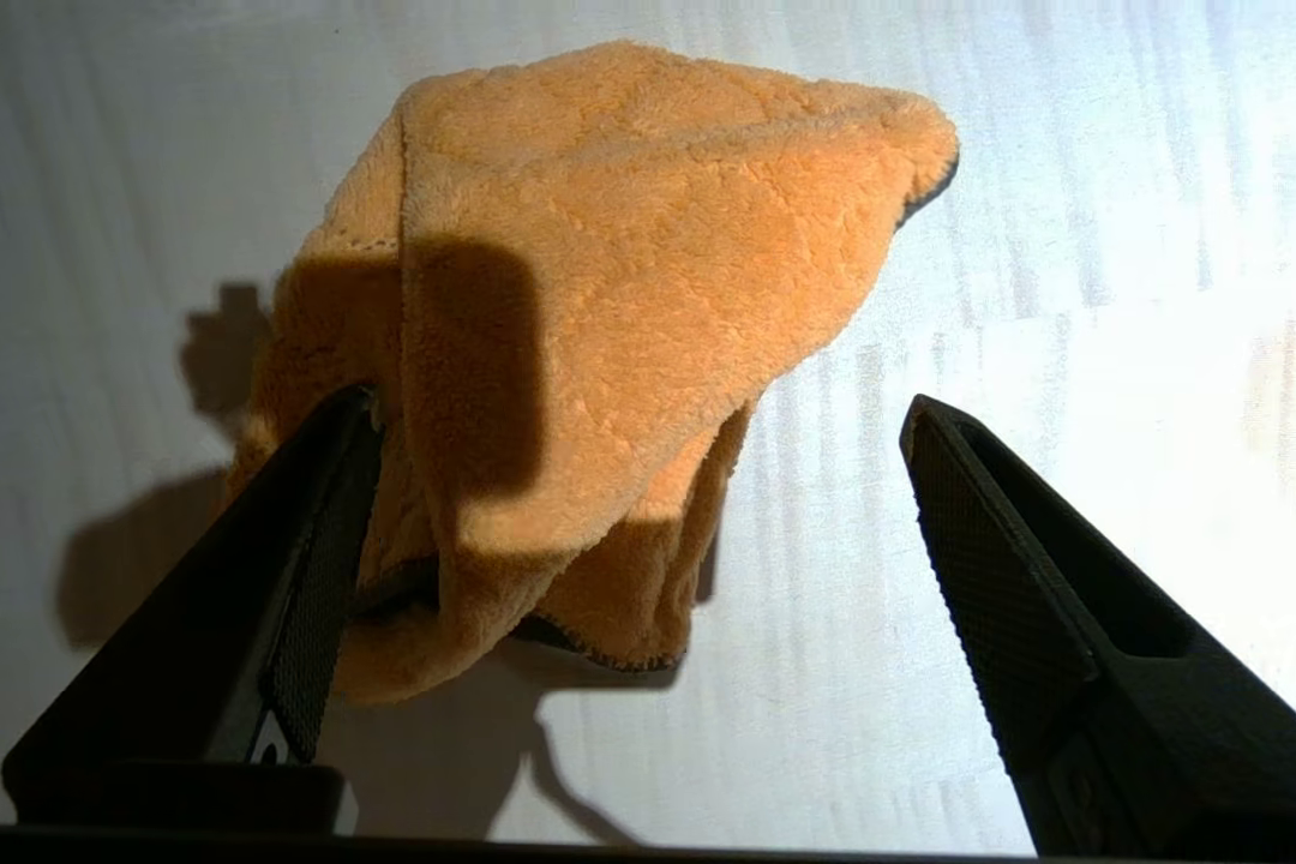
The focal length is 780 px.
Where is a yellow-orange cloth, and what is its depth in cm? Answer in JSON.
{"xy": [630, 311], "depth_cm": 14.1}
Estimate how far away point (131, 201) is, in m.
0.199
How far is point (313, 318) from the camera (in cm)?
16.3
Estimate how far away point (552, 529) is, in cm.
14.2
